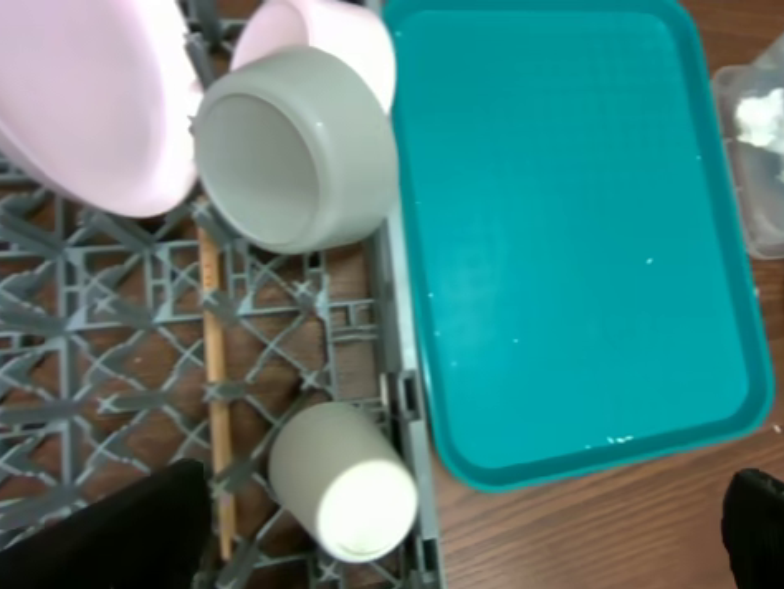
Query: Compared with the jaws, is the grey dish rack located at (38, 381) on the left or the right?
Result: left
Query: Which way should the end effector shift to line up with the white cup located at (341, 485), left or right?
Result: left
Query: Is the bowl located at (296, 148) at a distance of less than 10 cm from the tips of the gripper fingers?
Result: nope
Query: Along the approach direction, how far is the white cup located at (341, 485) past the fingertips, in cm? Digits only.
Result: 13.6
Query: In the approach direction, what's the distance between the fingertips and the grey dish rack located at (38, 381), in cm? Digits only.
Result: 21.2
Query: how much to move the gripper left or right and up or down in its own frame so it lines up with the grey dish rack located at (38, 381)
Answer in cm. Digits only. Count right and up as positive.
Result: [-27.7, -12.6]
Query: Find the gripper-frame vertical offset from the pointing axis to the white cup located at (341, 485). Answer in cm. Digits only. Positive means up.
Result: -13.7
